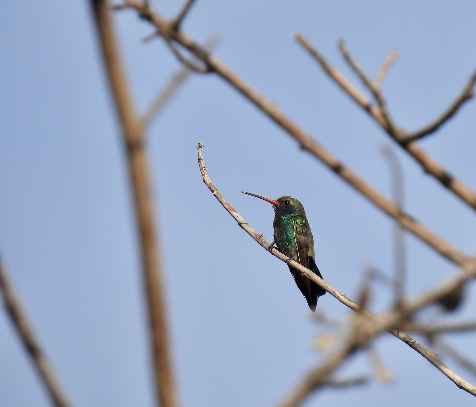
### From the camera, how far is point (x=141, y=215), in centimeters? Roughly is fine.
20 centimeters

### Is it the case that the hummingbird near (x=295, y=243) is closer to the camera than point (x=174, y=34)? (yes/no)
No

### Which of these is closer to the viewer: point (x=290, y=248) or point (x=131, y=140)?
Point (x=131, y=140)

